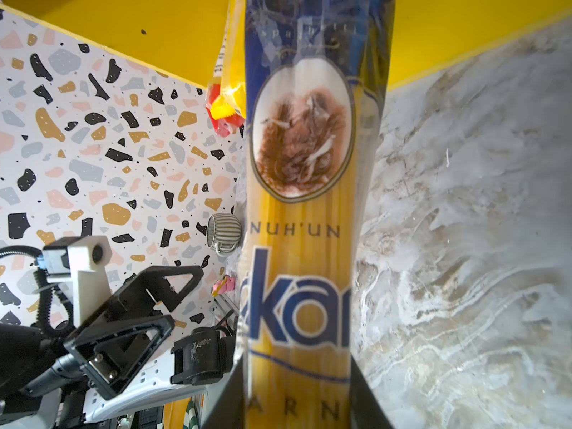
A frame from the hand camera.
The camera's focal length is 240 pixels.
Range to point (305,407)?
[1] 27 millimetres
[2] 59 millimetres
[2]
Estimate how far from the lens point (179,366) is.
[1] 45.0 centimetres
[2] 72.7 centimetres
[1]
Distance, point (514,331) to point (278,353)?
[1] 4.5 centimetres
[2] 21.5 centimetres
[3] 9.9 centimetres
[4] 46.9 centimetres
[2]
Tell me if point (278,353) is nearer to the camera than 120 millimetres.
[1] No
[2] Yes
[2]
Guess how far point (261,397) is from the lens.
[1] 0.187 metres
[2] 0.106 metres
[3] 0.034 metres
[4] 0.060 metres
[4]
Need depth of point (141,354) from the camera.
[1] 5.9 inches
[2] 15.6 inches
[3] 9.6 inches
[3]
